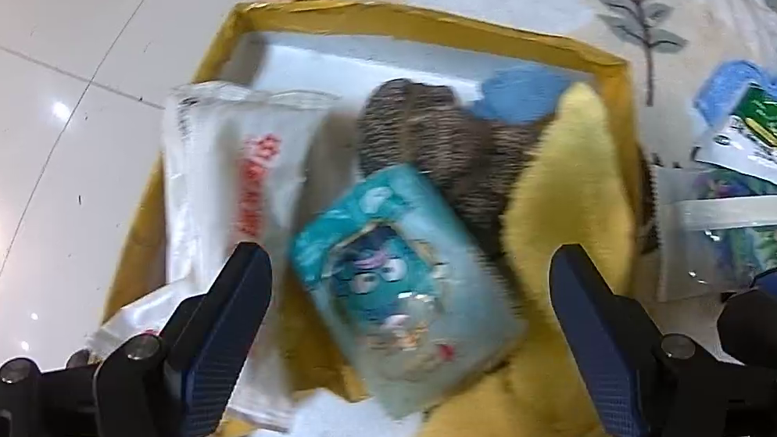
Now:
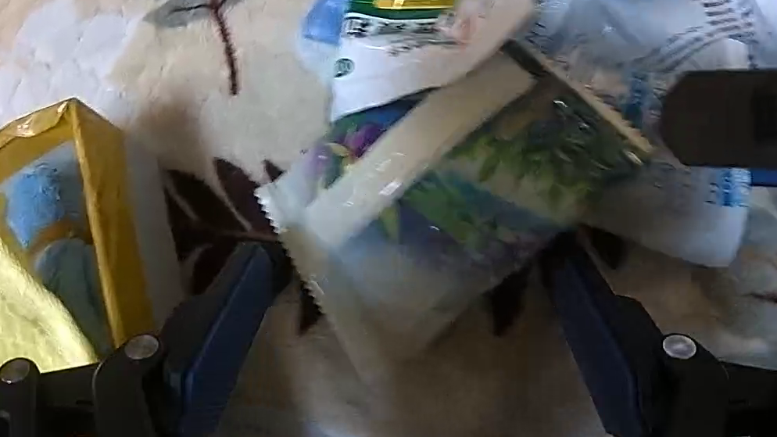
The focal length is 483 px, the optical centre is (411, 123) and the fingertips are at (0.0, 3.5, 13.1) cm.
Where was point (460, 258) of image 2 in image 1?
[730, 272]
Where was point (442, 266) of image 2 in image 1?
[722, 270]
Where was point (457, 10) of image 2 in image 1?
out of view
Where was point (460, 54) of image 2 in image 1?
out of view
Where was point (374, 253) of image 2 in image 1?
[703, 244]
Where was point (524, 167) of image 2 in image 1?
[774, 255]
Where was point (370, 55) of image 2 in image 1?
[740, 145]
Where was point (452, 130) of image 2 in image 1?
[764, 218]
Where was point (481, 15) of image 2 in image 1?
out of view
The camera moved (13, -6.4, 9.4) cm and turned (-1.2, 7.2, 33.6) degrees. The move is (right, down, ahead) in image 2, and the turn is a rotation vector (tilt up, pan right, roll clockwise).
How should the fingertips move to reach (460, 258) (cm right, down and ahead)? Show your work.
Same point in image 1: (730, 272)
Lens distortion: too large to triangulate
Estimated depth ≈ 11.6 cm
Right of the camera ≈ 1.2 cm
Down from the camera ≈ 3.4 cm
From the fingertips = (right, down, depth) − fingertips = (1.2, 3.4, 11.6) − (0.0, 3.5, 13.1) = (1.2, -0.1, -1.5) cm
Between the fingers? yes
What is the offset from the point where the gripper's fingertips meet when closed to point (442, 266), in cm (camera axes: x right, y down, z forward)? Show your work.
Same point in image 1: (722, 270)
Lens distortion: too large to triangulate
Estimated depth ≈ 11.7 cm
Right of the camera = (x − centre x) × depth ÷ focal length = (442 − 411) × 11.7 ÷ 483 = 0.8 cm
Down from the camera = (y − centre y) × depth ÷ focal length = (266 − 123) × 11.7 ÷ 483 = 3.5 cm
From the fingertips = (right, down, depth) − fingertips = (0.8, 3.5, 11.7) − (0.0, 3.5, 13.1) = (0.8, 0.0, -1.4) cm
Between the fingers? yes
